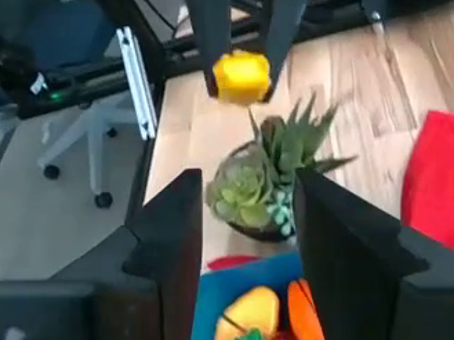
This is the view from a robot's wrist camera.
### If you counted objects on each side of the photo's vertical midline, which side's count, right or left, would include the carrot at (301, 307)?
right

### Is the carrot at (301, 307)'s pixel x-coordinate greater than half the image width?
yes

